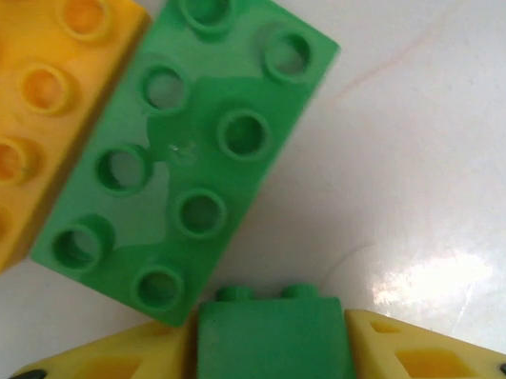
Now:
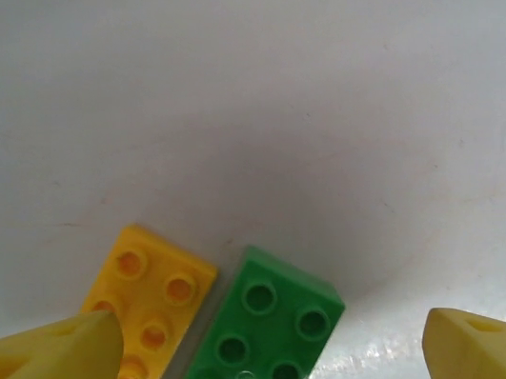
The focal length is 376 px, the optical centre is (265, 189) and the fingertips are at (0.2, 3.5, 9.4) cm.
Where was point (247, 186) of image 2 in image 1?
out of view
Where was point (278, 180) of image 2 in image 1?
out of view
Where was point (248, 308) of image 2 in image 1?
[190, 18]
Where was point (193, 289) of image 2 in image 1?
[108, 15]
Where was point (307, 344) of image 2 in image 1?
[282, 85]
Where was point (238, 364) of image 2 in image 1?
[172, 110]
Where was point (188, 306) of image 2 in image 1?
[99, 44]
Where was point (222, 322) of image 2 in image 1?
[148, 43]
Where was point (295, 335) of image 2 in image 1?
[264, 68]
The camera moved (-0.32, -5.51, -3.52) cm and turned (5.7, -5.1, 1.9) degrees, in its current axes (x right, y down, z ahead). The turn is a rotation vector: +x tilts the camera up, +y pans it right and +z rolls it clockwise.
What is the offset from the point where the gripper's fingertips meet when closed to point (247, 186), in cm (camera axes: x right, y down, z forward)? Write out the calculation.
Match in image 1: out of view, so can't triangulate
Depth by eye ≈ 12.3 cm
Right of the camera = (x − centre x) × depth / focal length = (247 − 265) × 12.3 / 376 = -0.6 cm
Down from the camera = (y − centre y) × depth / focal length = (186 − 189) × 12.3 / 376 = -0.1 cm
Offset = (right, down, depth) − fingertips = (-0.6, -0.1, 12.3) − (0.2, 3.5, 9.4) = (-0.8, -3.6, 2.9) cm
Between the fingers? no
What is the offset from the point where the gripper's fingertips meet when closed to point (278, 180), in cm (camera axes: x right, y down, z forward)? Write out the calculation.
Match in image 1: out of view, so can't triangulate
Depth by eye ≈ 12.3 cm
Right of the camera = (x − centre x) × depth / focal length = (278 − 265) × 12.3 / 376 = 0.4 cm
Down from the camera = (y − centre y) × depth / focal length = (180 − 189) × 12.3 / 376 = -0.3 cm
Offset = (right, down, depth) − fingertips = (0.4, -0.3, 12.3) − (0.2, 3.5, 9.4) = (0.2, -3.8, 2.9) cm
Between the fingers? no
